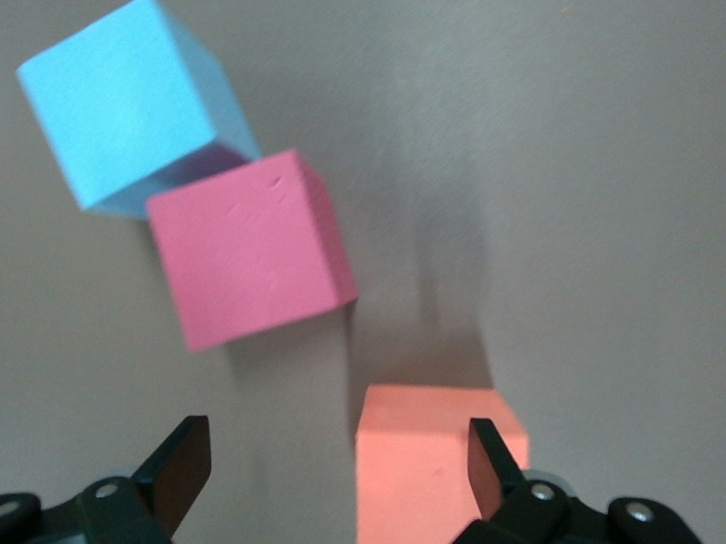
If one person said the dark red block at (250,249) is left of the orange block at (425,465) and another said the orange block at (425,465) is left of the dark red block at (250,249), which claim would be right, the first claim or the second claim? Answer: The first claim.
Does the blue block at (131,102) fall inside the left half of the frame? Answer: Yes.
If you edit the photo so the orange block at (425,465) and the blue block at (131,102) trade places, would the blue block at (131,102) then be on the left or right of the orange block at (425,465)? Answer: Right.
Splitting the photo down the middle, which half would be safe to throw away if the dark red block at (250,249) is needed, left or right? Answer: Right.
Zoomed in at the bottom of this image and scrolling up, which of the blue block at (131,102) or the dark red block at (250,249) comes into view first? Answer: The dark red block.
